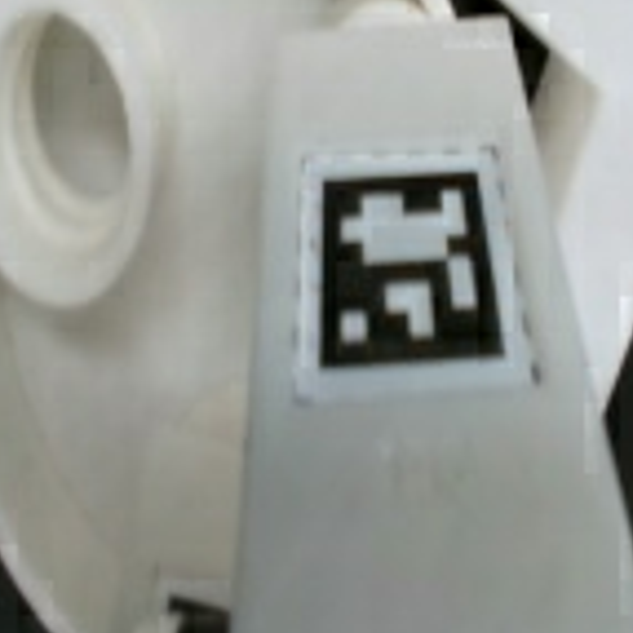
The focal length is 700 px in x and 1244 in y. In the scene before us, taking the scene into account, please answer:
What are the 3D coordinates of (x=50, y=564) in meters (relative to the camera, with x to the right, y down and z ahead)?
(-0.052, 0.028, 0.145)

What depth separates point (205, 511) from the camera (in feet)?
0.42

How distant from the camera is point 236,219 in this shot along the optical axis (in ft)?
0.49

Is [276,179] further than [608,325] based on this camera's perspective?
No

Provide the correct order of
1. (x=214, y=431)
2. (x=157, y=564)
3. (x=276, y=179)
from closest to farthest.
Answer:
1. (x=276, y=179)
2. (x=157, y=564)
3. (x=214, y=431)

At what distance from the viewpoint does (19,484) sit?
0.477 ft

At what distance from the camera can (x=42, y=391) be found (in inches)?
6.11

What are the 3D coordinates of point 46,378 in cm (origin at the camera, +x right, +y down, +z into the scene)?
(-5.7, 0.7, 15.5)

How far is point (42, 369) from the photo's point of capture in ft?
0.51

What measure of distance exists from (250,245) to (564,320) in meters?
0.09

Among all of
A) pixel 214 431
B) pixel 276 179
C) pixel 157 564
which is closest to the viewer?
pixel 276 179

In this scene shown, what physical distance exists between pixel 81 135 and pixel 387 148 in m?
0.08

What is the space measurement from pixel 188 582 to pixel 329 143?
2.13 inches

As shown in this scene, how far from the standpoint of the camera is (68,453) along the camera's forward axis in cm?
15.7

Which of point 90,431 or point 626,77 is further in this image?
point 90,431

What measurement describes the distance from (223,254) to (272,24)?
0.03 metres

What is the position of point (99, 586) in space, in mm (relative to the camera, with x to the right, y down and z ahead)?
(-45, 31, 151)

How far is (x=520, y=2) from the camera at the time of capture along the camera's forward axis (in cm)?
11.9

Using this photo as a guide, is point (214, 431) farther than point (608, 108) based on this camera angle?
Yes

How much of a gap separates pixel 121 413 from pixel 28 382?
19 mm

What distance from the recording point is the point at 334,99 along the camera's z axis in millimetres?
92

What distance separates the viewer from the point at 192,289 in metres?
0.15
